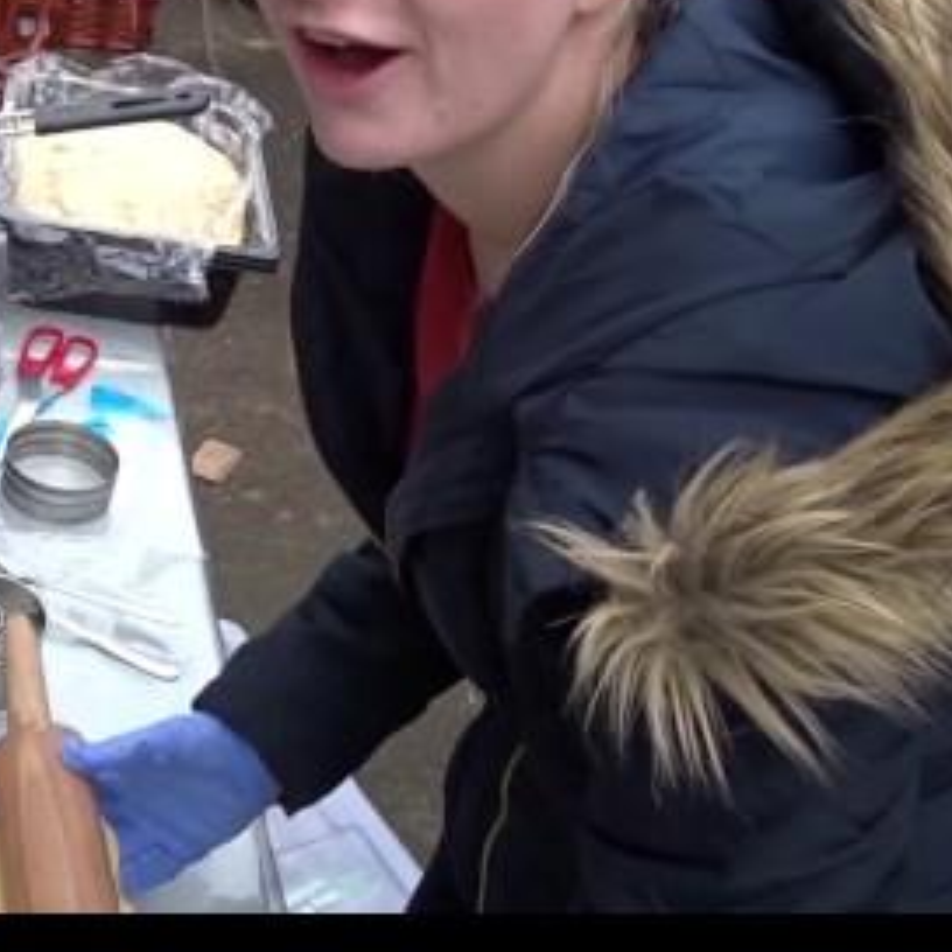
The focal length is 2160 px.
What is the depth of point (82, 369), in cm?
158.0
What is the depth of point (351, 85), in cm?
99.5
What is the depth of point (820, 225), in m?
0.95
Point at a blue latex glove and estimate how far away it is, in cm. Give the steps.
Pixel: (173, 792)
Endpoints: (99, 806), (267, 771)
Size in pixels = √((267 - 99)² + (806 - 771)²) = 172 px
True size ≈ 9.7 cm
Depth = focal length · true size / size in pixels = 2160 · 9.7 / 172 = 121.8 cm
